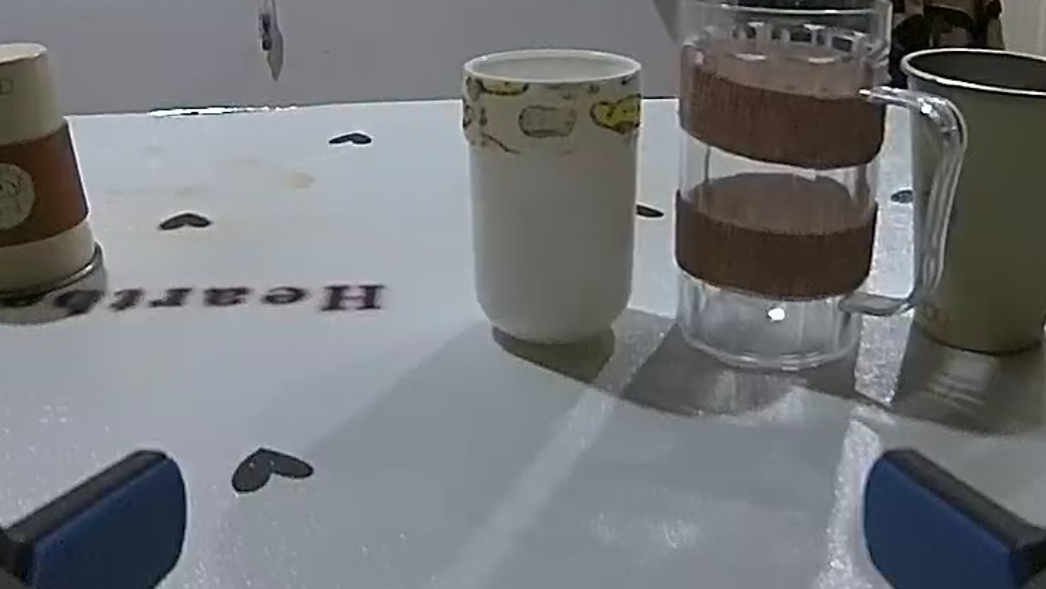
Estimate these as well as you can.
- Please estimate the real-world length of the white cup @ [547, 119], taking its longest visible dimension. Measure in inches.
= 4.2
- open gripper how much for the white cup @ [547, 119]? Measure in inches.
= 2.3
- Find the distance between the white cup @ [547, 119] and the paper cup @ [12, 203]. Measure in inches.
= 9.5
- Could you estimate how far the grey metal cup @ [1033, 113] is from the camera? Measure in inches.
= 12.9
- Tell me: the white cup @ [547, 119] or the paper cup @ [12, 203], which is nearer the camera?
= white cup
